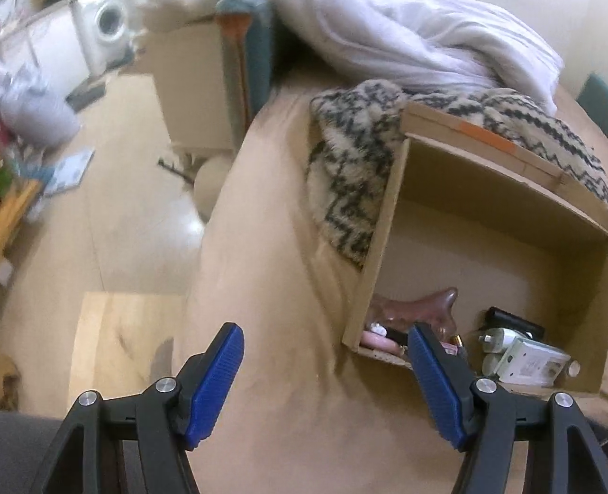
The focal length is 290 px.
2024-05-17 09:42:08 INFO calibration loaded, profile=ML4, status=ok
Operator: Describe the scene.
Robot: An open cardboard box with a few small items in it sits on a bed with a beige cover, near a patterned blanket and white bedding. To the left is a shiny tan floor with various household things along the edges. Black gripper fingers with blue pads reach in from the bottom.
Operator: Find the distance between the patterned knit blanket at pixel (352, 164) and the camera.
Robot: ~326 millimeters.
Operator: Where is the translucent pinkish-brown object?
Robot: Inside the open cardboard box
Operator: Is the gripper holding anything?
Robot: No, the blue-padded fingers are open with nothing held between them.
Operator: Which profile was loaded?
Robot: ML4
